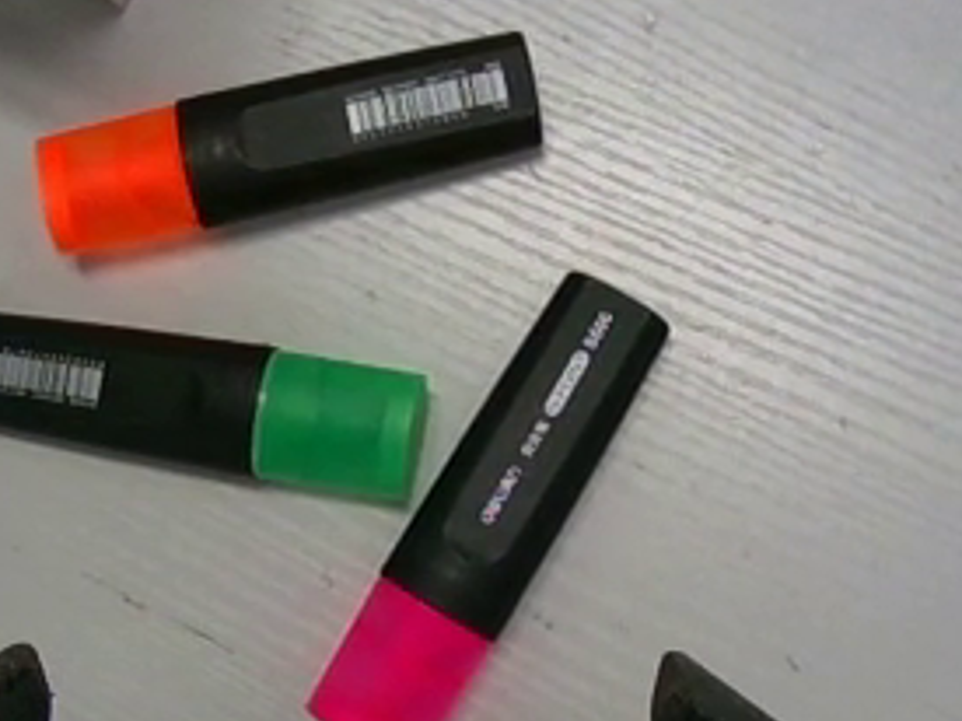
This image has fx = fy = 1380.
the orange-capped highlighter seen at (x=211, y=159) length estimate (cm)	10.4
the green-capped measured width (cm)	3.4
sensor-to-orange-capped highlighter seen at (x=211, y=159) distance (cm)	27.9
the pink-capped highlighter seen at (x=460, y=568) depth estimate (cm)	27.2
